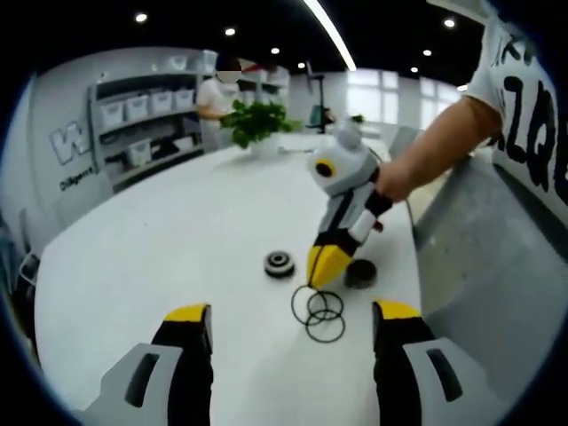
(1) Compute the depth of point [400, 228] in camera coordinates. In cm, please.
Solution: ~33.3 centimeters
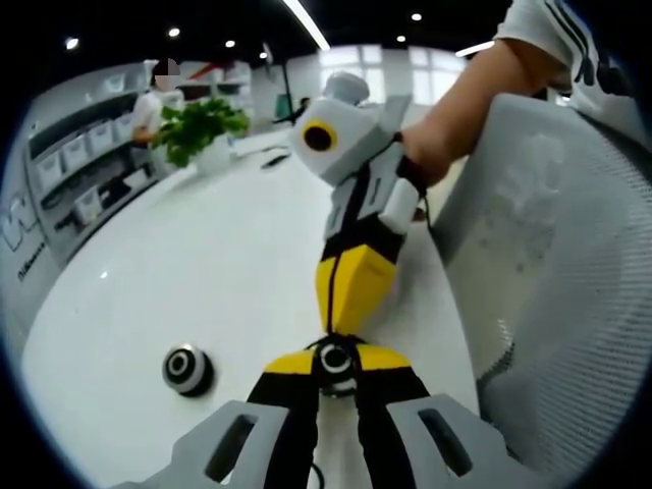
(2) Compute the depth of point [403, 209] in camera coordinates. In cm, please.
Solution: ~12.1 centimeters
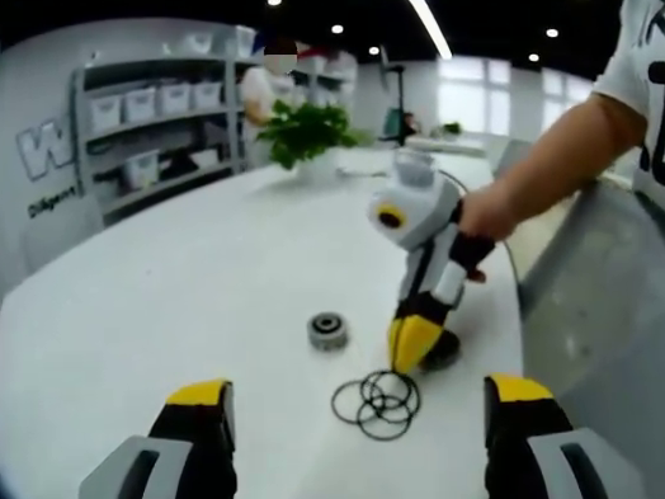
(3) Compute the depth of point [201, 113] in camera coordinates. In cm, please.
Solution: ~187.4 centimeters
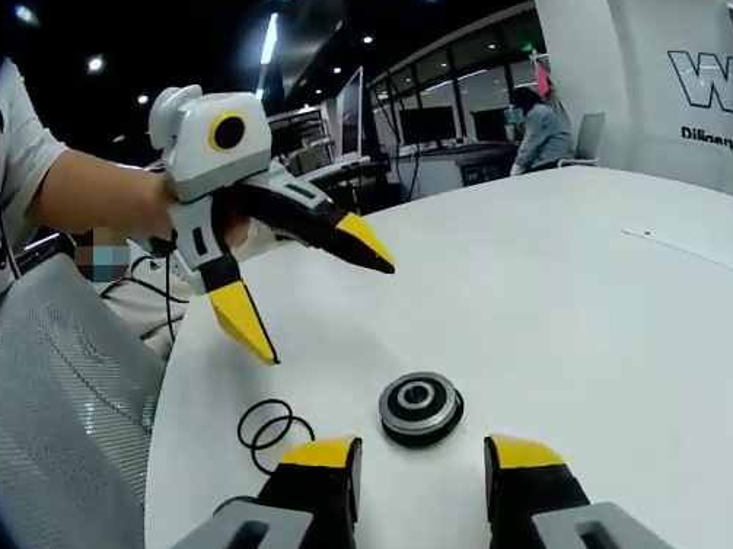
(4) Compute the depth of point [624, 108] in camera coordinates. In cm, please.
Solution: ~131.9 centimeters
